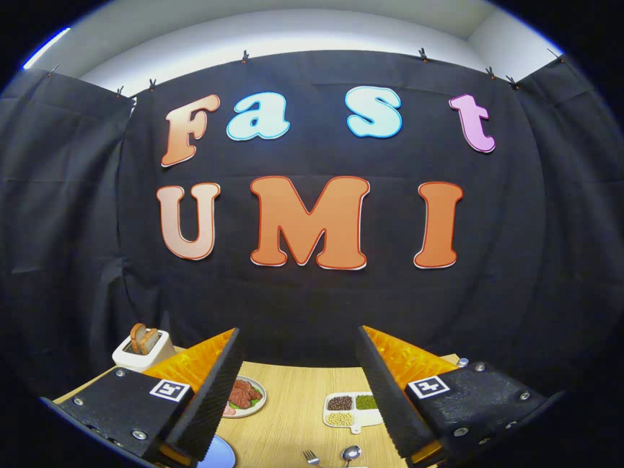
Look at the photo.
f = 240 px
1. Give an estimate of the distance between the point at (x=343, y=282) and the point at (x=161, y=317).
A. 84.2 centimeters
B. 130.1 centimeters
A. 84.2 centimeters
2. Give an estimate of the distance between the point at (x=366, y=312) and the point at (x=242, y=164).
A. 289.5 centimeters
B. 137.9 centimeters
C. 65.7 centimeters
C. 65.7 centimeters
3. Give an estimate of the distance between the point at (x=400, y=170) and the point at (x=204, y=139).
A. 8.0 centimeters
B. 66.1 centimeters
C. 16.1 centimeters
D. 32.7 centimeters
B. 66.1 centimeters
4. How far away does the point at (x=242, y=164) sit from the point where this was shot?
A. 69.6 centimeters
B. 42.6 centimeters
A. 69.6 centimeters
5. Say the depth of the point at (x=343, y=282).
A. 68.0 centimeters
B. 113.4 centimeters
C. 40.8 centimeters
A. 68.0 centimeters
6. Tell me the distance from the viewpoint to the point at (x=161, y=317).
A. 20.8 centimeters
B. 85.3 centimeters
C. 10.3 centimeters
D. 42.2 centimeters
B. 85.3 centimeters
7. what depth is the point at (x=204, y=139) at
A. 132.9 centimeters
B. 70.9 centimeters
B. 70.9 centimeters
